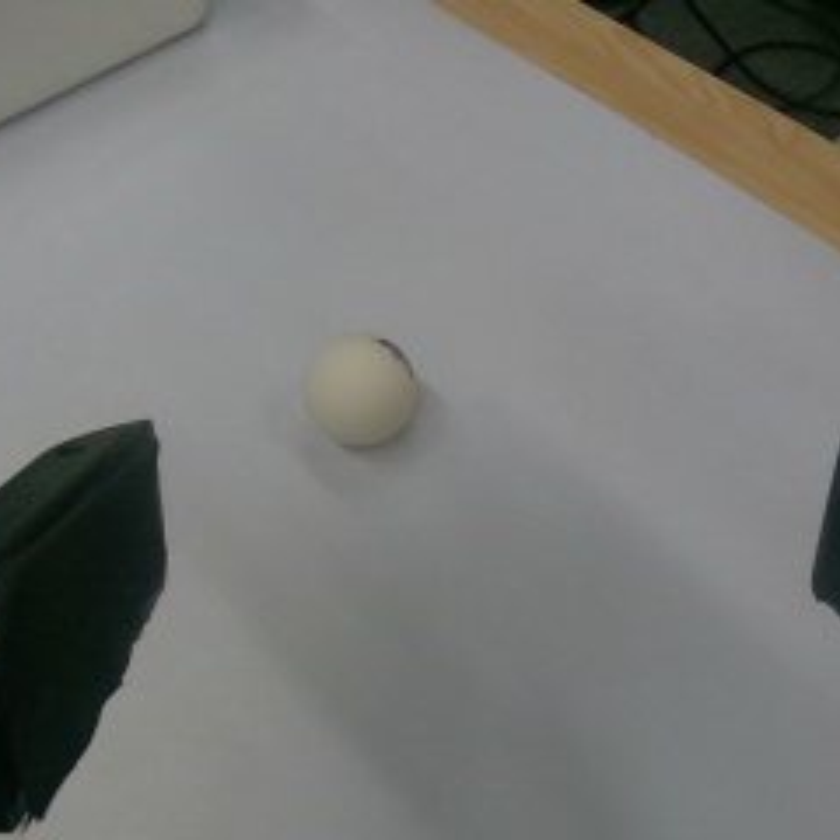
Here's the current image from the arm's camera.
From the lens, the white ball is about 0.25 m away.
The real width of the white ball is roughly 0.04 m.
